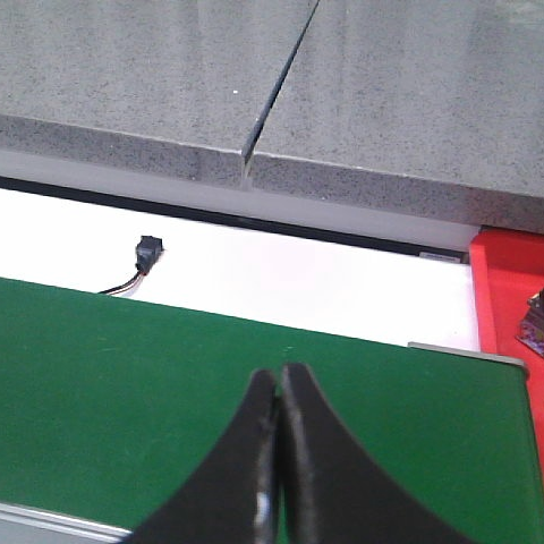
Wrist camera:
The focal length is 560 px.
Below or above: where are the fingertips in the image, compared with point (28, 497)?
above
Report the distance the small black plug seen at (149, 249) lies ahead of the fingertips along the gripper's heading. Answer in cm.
around 38.5 cm
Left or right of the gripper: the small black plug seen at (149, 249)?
left
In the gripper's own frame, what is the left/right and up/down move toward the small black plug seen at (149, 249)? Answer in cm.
12.2 cm left, 10.1 cm down
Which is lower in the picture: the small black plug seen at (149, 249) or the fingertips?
the fingertips
